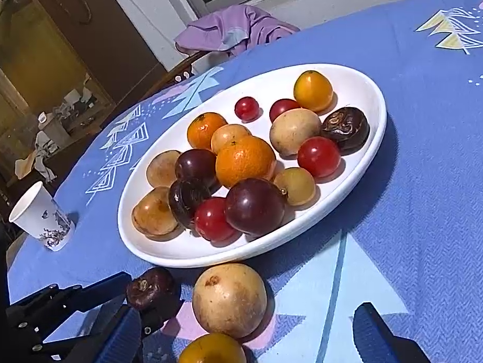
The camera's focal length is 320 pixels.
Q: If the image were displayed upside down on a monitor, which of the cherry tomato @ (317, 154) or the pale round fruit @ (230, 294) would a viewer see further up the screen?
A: the pale round fruit
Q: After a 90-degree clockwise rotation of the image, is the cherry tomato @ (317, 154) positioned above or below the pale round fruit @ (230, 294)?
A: below
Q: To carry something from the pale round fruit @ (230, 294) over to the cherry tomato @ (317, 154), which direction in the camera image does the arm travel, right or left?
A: right
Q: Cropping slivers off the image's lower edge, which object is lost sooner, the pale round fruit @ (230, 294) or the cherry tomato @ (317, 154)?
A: the pale round fruit
